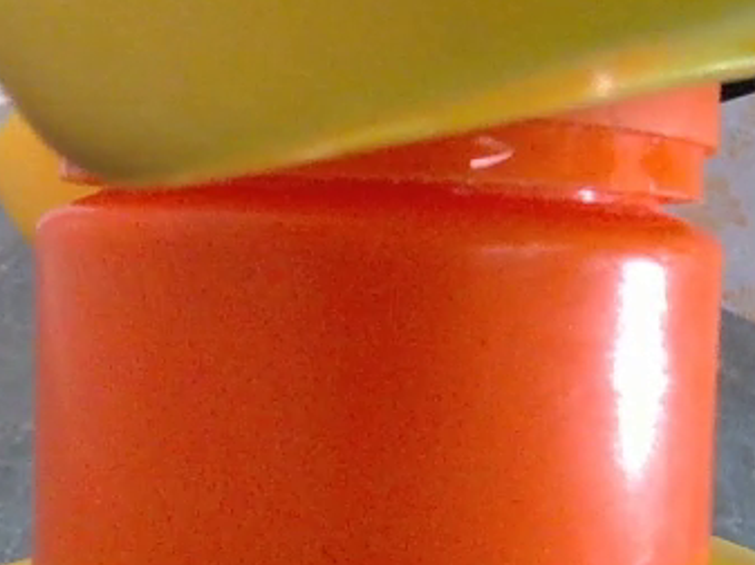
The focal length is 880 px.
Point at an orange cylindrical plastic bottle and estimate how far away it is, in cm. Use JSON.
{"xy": [364, 476], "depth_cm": 5.1}
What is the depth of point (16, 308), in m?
0.487
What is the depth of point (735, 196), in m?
0.655
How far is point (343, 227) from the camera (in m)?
0.050
